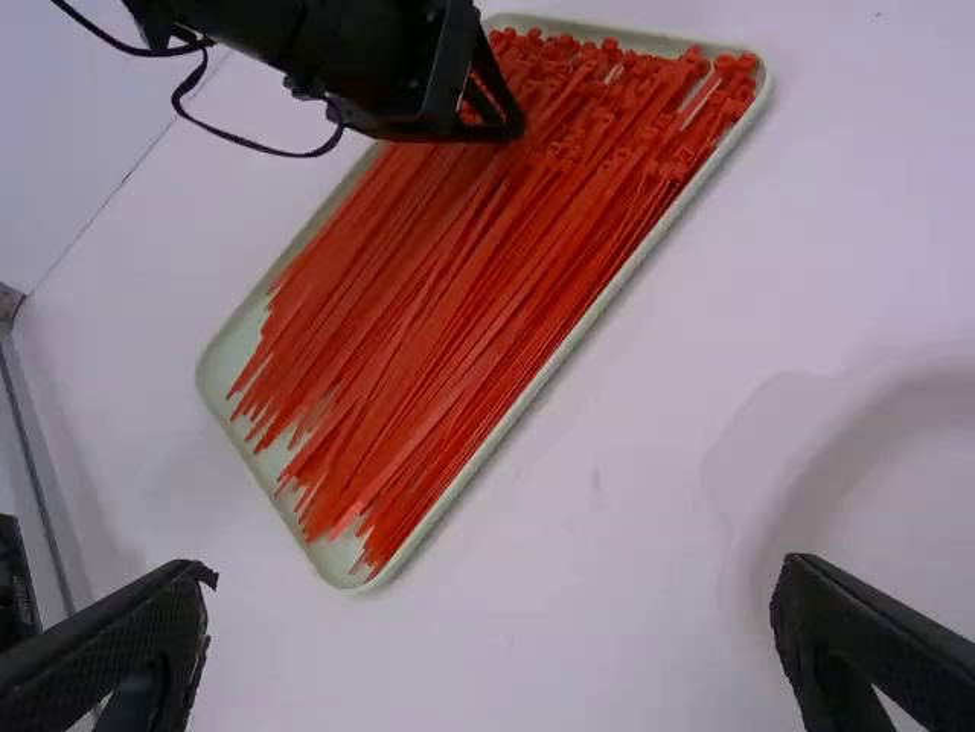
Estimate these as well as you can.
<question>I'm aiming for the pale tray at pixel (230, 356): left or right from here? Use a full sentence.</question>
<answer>Relative to the end effector, the pale tray at pixel (230, 356) falls on the left.</answer>
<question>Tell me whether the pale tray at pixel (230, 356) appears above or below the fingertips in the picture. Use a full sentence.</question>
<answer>In the picture, the pale tray at pixel (230, 356) is above the fingertips.</answer>
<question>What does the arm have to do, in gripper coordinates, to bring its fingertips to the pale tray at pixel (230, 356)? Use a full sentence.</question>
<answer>The gripper should go 19.8 cm to the left, 11.2 cm down and 34.0 cm forward.</answer>
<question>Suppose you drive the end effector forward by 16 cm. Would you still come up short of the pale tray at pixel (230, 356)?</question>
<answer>yes</answer>
